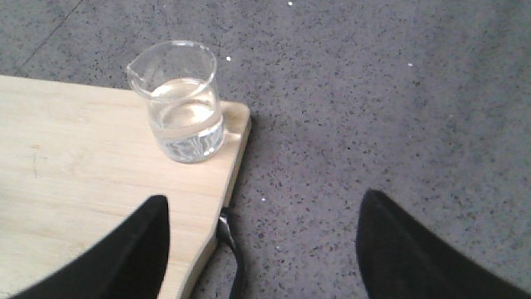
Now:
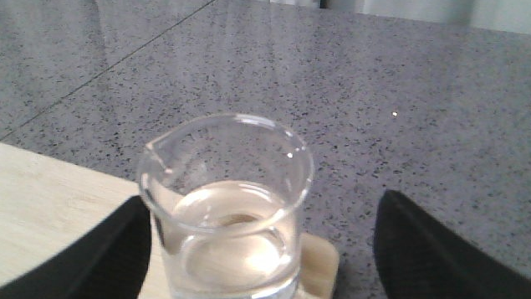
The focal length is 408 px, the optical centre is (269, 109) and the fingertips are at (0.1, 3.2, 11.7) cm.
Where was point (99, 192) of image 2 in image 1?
[100, 98]
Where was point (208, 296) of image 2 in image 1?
[175, 139]
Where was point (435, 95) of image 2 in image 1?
[323, 0]
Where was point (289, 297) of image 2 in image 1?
[220, 134]
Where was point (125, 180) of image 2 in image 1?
[114, 89]
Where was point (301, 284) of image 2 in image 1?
[225, 127]
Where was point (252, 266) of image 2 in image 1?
[195, 120]
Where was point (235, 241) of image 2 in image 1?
[181, 110]
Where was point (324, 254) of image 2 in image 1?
[240, 110]
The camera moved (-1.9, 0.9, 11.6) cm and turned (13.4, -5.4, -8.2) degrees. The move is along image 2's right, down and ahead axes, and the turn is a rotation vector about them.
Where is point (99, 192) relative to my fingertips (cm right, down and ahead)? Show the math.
In image 1: (100, 98)
Lens distortion: small
With the camera's turn undone = (100, 98) rotated by (-13.4, 5.4, 8.2) degrees = (138, 172)
Parallax in x = 138 - 99 = 39 px
Pixels from centre = 138 - 269 = -131 px
Depth = (focal length * move right - pixels from centre * move ahead) / parallax = (408 * (-1.9) - (-131) * 11.6) / 39 = (-775.2 - (-1519.6)) / 39 = 744.4 / 39 = 19.1 cm
Right of the camera = (x - centre x) * depth / focal length = (99 - 269) * 19.1 / 408 = -8.0 cm
Down from the camera = (y - centre y) * depth / focal length = (192 - 109) * 19.1 / 408 = 3.9 cm
Offset = (right, down, depth) - fingertips = (-8.0, 3.9, 19.1) - (0.1, 3.2, 11.7) = (-8.1, 0.7, 7.4) cm
Between the fingers? no
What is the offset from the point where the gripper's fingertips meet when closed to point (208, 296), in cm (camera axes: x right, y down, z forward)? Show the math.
In image 1: (175, 139)
Lens distortion: small
With the camera's turn undone = (175, 139) rotated by (-13.4, 5.4, 8.2) degrees = (201, 225)
Parallax in y = 225 - 296 = -71 px
Pixels from centre = 225 - 109 = 116 px
Depth = (focal length * move down - pixels from centre * move ahead) / parallax = (408 * 0.9 - 116 * 11.6) / (-71) = (367.2 - 1345.6) / (-71) = -978.4 / (-71) = 13.8 cm
Right of the camera = (x - centre x) * depth / focal length = (208 - 269) * 13.8 / 408 = -2.1 cm
Down from the camera = (y - centre y) * depth / focal length = (296 - 109) * 13.8 / 408 = 6.3 cm
Offset = (right, down, depth) - fingertips = (-2.1, 6.3, 13.8) - (0.1, 3.2, 11.7) = (-2.2, 3.1, 2.1) cm
Between the fingers? no
